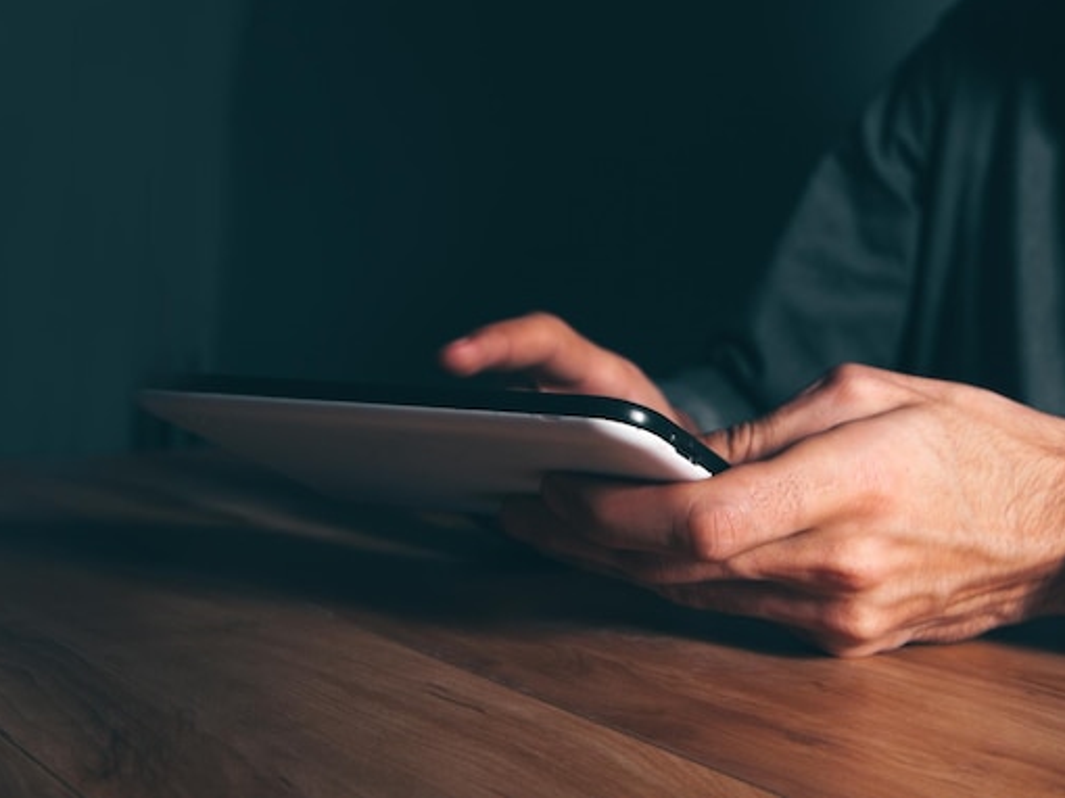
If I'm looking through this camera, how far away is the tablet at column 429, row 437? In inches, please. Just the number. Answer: 25.7
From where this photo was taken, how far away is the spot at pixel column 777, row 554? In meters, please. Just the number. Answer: 0.667
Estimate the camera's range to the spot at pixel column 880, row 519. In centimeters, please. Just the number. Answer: 67.6
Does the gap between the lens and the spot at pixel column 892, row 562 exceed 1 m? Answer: No
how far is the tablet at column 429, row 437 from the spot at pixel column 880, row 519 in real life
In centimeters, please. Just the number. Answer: 15.6
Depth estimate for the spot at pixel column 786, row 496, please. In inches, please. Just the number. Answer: 25.6
